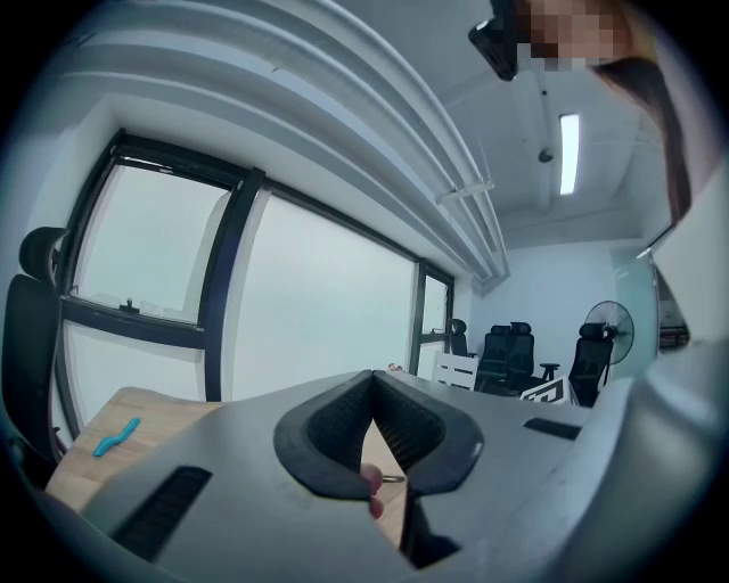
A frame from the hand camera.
pixel (403, 251) depth from viewpoint: 1.59 m
farther item, pixel (502, 313) vs pixel (350, 367): pixel (502, 313)
pixel (223, 196) or pixel (478, 241) in front: pixel (223, 196)
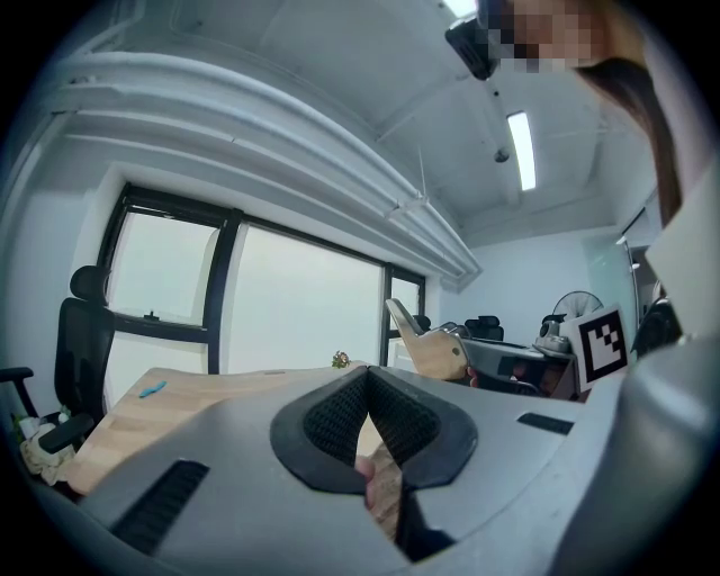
pixel (377, 252) depth from viewpoint: 1.73 m
farther item, pixel (392, 260) vs pixel (467, 350): pixel (392, 260)
pixel (485, 262) or pixel (277, 282) in front: pixel (277, 282)
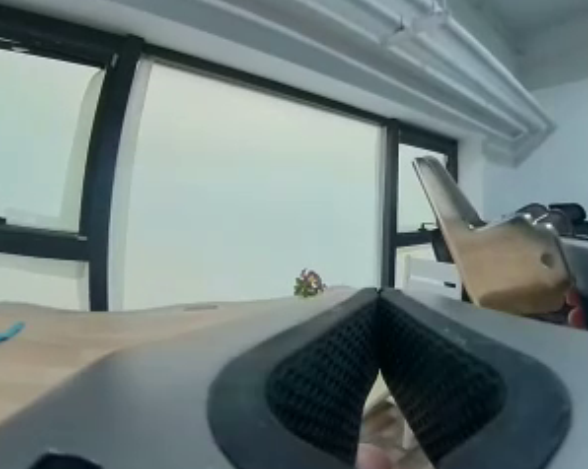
pixel (220, 176) depth from viewpoint: 1.47 m
farther item, pixel (545, 154) vs pixel (444, 79): pixel (545, 154)
pixel (196, 235) or pixel (448, 125) in front: pixel (196, 235)
